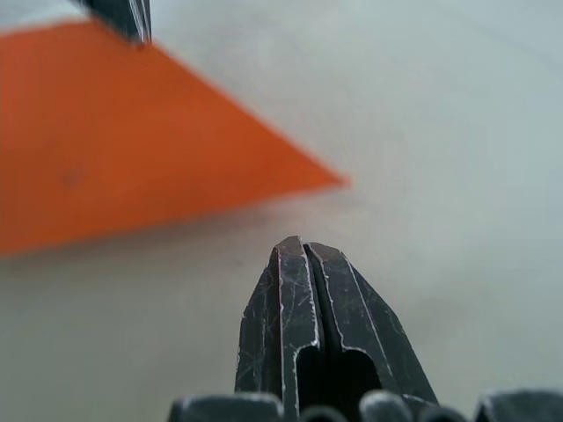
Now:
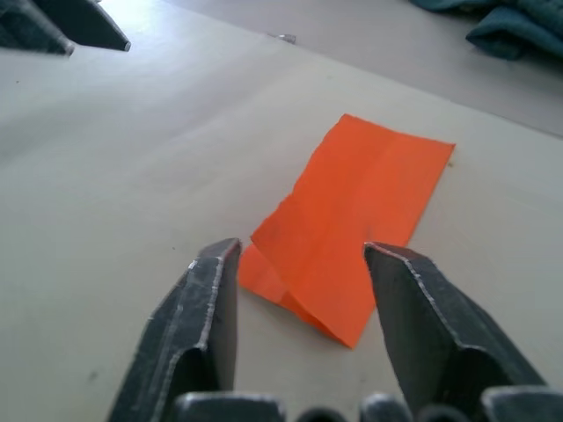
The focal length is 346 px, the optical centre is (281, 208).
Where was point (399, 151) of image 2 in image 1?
out of view
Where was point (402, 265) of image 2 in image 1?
on the gripper
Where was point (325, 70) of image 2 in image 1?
out of view
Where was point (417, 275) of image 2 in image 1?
on the gripper
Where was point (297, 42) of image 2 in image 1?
out of view
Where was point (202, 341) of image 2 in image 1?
on the gripper
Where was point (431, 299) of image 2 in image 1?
on the gripper
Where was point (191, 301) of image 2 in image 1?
on the gripper
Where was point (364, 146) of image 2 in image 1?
out of view
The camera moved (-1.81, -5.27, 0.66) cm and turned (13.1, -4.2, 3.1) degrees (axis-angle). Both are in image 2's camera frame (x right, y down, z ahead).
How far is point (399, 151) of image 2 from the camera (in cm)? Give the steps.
In image 1: out of view, so can't triangulate
Depth ≈ 20.7 cm
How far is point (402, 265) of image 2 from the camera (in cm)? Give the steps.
In image 1: it moves with the camera, so can't triangulate
Depth ≈ 7.8 cm
